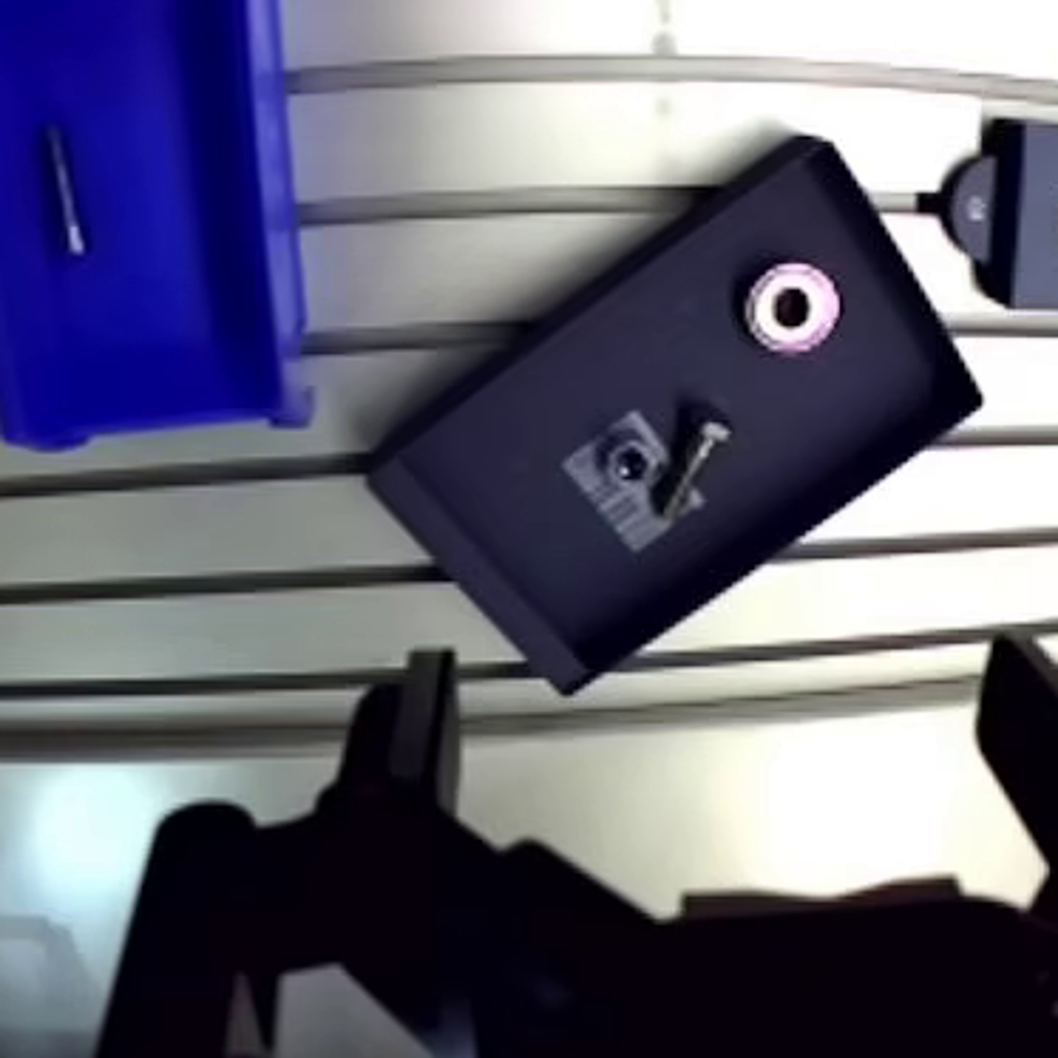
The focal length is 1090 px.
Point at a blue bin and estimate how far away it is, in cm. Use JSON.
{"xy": [112, 95], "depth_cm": 35.0}
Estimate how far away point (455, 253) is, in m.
0.392
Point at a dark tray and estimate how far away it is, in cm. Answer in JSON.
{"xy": [582, 582], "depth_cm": 44.8}
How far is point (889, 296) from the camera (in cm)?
40.4
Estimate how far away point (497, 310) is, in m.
0.402
